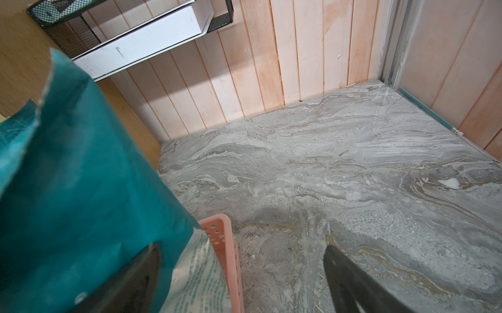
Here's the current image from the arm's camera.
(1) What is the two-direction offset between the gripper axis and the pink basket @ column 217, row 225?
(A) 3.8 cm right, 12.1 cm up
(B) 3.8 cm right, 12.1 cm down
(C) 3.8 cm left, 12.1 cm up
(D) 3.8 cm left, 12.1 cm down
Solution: D
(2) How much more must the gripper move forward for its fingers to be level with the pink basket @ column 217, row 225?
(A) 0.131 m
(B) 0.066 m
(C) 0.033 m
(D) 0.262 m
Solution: A
